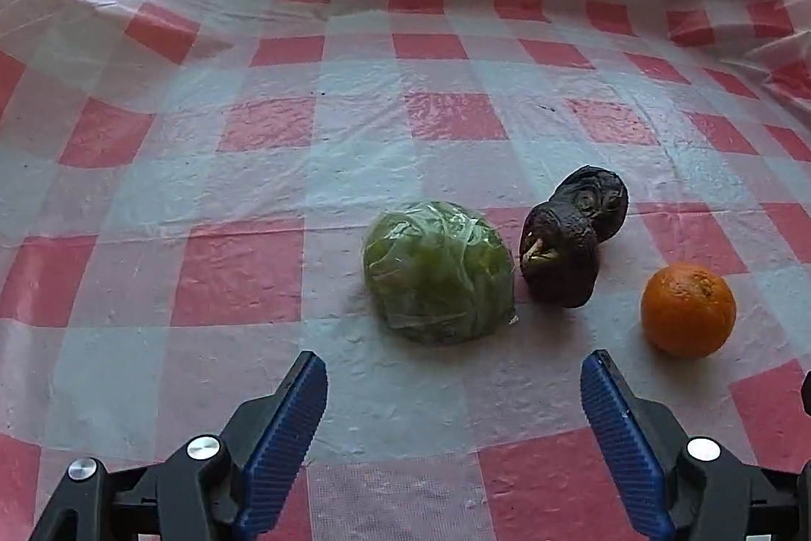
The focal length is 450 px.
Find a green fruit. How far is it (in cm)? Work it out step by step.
Location: (436, 267)
Endpoints: (364, 273), (513, 270)
Span in pixels = sqrt((513 - 364)^2 + (273 - 270)^2) = 149 px
Actual span: about 5.5 cm
Depth = focal length * actual span / span in pixels = 450 * 5.5 / 149 = 16.6 cm
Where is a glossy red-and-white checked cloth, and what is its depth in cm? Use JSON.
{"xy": [144, 125], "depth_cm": 23.6}
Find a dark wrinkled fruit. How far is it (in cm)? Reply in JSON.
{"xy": [595, 192], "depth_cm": 19.9}
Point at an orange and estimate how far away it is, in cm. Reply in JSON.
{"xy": [688, 304], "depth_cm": 15.3}
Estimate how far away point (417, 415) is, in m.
0.146
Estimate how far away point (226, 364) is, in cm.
14.7
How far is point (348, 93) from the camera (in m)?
0.277
